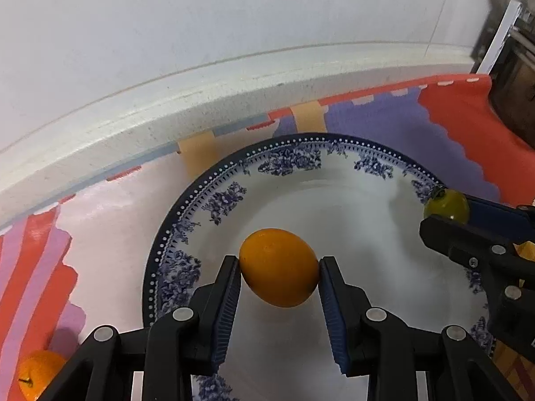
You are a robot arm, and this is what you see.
On a slide of this picture viewed from its printed side, which way from the orange fruit at column 278, row 264 is the green fruit at column 446, row 202, right or left?
Right
After a horizontal mirror of the image, is the orange fruit at column 278, row 264 found to the right or left of the green fruit at column 446, row 202?
Right
